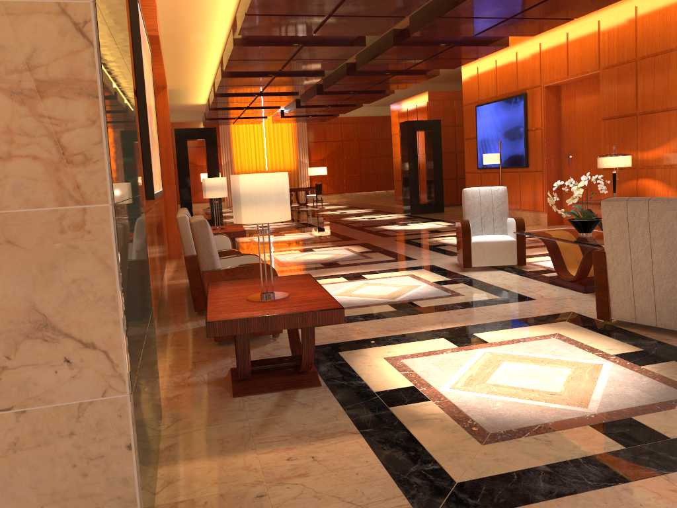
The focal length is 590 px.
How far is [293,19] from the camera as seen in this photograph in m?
7.71

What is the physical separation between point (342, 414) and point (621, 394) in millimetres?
1480

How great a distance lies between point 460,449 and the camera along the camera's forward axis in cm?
260

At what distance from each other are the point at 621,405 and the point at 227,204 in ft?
77.6

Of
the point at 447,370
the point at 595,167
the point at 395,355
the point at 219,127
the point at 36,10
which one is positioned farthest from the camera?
the point at 219,127

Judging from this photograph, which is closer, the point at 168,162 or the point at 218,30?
the point at 168,162

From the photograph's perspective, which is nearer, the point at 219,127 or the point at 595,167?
the point at 595,167

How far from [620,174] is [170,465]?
8.60 meters

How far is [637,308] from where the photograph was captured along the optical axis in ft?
13.7

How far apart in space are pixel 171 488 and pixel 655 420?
7.30 feet

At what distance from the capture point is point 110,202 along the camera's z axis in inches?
70.1

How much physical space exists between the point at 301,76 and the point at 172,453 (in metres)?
10.5

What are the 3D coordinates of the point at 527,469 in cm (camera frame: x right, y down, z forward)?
(77, 98, 240)

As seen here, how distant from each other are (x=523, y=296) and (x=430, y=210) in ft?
34.1

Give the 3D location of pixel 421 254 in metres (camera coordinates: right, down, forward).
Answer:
(1.20, 0.34, 8.50)

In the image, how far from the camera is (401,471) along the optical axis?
7.99 feet

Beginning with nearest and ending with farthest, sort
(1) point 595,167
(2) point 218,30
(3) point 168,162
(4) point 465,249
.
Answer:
(4) point 465,249 < (3) point 168,162 < (1) point 595,167 < (2) point 218,30

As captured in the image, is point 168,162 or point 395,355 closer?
point 395,355

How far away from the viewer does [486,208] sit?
726 cm

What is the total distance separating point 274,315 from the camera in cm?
304

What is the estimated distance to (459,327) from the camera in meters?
4.55

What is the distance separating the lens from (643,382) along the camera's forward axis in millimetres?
3246

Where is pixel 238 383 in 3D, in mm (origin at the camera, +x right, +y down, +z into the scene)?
(-591, 907, 3481)
